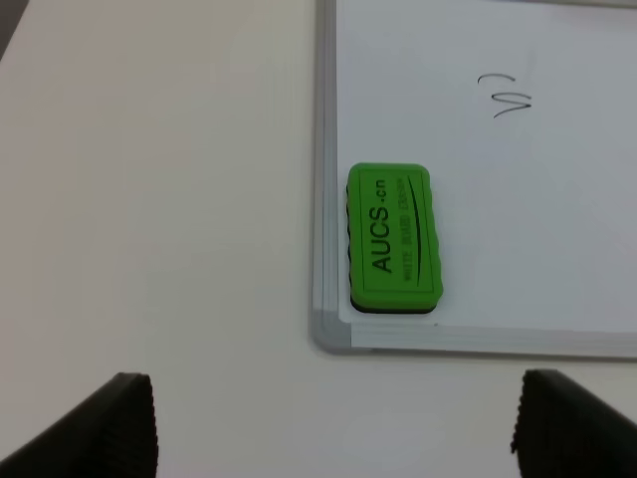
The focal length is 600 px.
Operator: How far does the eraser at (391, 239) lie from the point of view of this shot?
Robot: 40.1 centimeters
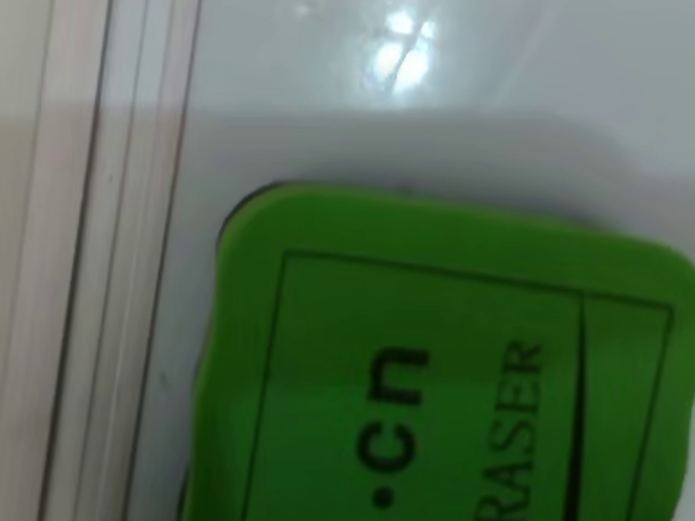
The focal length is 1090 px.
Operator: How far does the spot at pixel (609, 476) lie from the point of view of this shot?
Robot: 12.1 centimeters
